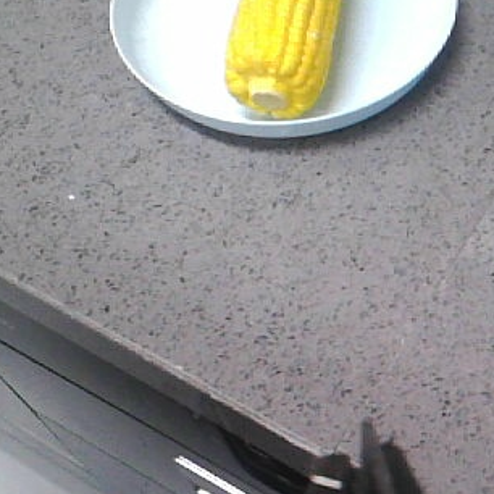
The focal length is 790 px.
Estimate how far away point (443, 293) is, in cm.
35.1
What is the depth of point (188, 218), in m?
0.377
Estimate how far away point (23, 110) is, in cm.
41.4
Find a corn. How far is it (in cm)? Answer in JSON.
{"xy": [284, 23], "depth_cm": 37.6}
